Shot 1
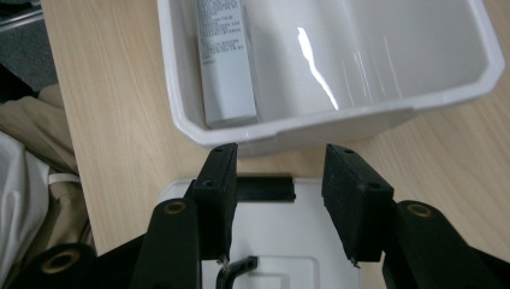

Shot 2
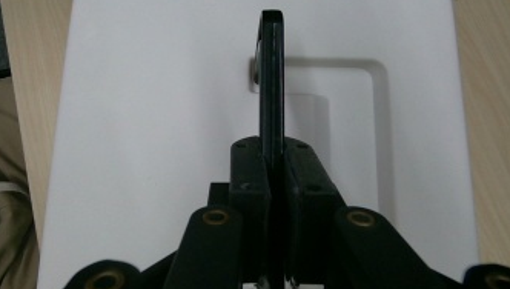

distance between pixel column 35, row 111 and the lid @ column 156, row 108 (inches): 11
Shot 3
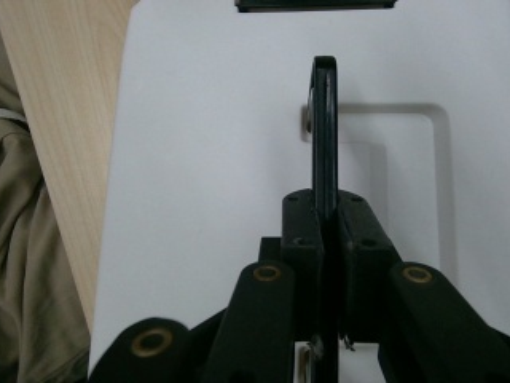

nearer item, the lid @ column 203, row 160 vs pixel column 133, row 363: pixel column 133, row 363
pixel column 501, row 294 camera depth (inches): 4
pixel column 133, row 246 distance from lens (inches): 5
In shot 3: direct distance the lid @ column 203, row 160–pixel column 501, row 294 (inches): 4
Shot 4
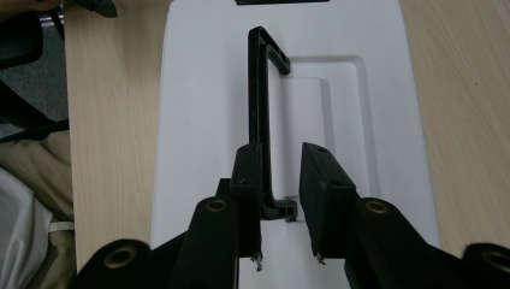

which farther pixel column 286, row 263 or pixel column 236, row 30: pixel column 236, row 30
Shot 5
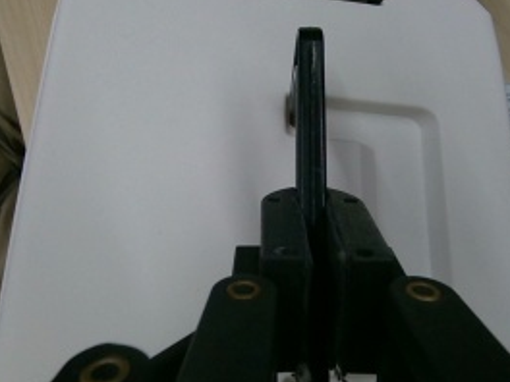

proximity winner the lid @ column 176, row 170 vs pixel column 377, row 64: lid @ column 176, row 170
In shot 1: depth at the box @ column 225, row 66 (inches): 7
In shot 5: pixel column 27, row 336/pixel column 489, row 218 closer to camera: pixel column 27, row 336
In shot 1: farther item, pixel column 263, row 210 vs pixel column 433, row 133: pixel column 433, row 133
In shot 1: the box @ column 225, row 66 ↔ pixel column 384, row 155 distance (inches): 7
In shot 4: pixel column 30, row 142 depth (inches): 16
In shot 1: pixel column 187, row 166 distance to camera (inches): 11
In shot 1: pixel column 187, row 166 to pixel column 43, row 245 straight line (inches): 9
